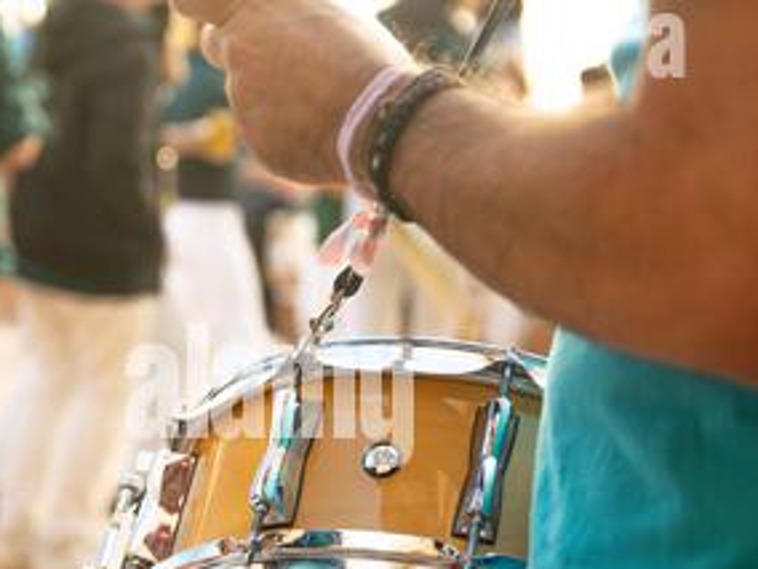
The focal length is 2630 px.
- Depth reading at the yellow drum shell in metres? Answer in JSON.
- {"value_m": 1.66}
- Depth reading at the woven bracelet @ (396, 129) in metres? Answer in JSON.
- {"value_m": 1.40}
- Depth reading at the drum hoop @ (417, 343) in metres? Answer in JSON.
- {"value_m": 1.73}
